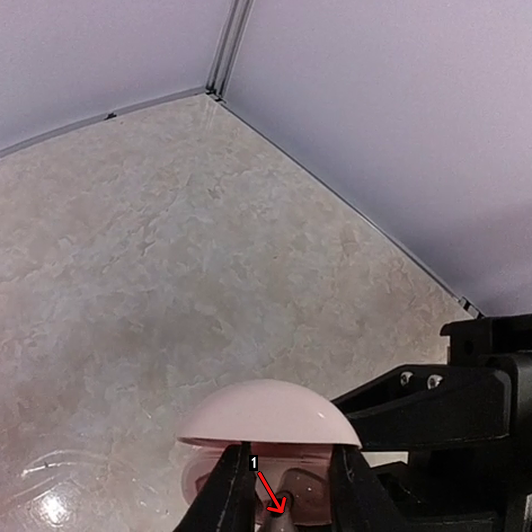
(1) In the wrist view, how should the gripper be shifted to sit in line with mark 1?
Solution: Left: 0.1 inches / down: 0.5 inches.
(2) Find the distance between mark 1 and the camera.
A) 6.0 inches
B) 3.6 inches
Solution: B)
